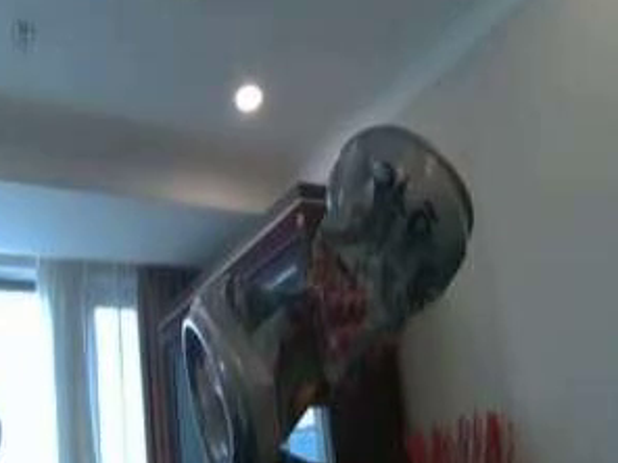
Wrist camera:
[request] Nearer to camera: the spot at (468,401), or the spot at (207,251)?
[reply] spot at (468,401)
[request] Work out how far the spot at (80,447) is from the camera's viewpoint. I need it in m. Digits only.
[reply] 3.88
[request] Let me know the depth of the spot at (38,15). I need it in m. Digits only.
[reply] 2.46
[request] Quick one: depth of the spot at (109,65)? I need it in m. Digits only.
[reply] 2.79
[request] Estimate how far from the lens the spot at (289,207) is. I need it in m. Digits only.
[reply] 2.94
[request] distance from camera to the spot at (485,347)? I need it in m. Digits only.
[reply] 2.62
